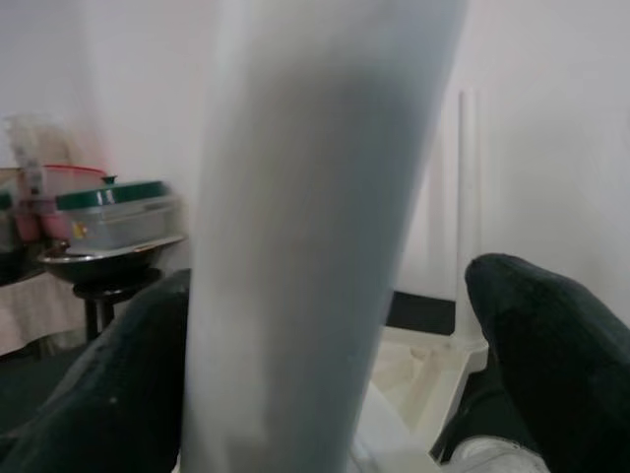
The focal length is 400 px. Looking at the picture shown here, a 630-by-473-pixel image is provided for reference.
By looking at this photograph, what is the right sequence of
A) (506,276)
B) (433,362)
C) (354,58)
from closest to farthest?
(354,58) < (506,276) < (433,362)

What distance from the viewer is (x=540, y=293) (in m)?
0.074

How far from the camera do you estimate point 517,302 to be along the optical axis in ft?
0.254

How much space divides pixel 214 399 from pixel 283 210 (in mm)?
32

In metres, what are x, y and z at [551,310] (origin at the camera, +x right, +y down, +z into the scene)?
(0.041, 0.013, 0.071)

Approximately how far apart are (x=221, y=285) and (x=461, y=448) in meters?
0.494

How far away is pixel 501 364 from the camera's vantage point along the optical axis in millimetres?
83

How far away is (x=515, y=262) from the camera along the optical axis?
0.290 ft

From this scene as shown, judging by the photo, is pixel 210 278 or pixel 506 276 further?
pixel 506 276

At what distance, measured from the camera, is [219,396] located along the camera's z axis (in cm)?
6.4

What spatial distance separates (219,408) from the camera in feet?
0.209

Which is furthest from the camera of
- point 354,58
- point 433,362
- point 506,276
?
point 433,362

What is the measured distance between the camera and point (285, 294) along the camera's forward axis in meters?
0.061

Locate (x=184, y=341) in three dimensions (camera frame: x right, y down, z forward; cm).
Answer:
(-2.3, 1.8, 7.0)

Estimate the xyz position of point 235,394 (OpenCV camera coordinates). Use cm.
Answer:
(-1.3, 2.4, 6.2)

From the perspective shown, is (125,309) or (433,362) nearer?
(125,309)

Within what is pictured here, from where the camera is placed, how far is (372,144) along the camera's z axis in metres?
0.061

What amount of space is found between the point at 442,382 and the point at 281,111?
0.576 meters

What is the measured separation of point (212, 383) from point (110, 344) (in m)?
0.017

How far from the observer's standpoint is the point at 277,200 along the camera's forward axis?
0.200 feet

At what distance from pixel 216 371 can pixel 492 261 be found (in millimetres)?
65

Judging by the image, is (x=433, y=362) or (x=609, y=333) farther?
(x=433, y=362)
